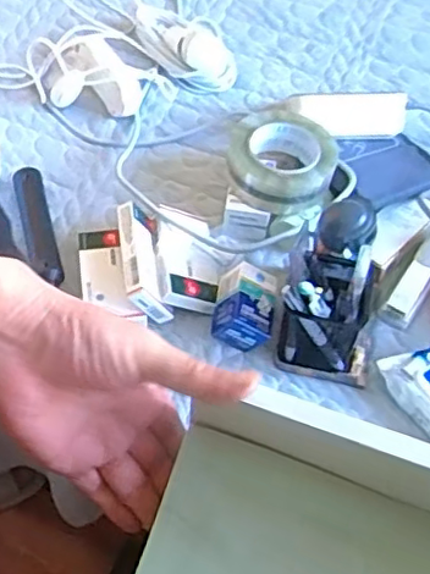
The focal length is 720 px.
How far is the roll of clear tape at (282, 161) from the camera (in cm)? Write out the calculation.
Endpoints: (226, 161), (338, 161)
Actual span ≈ 12.9 cm
Span in the image = 338 − 226 = 112 px
Depth = focal length × actual span ÷ span in the image = 720 × 12.9 ÷ 112 = 82.9 cm
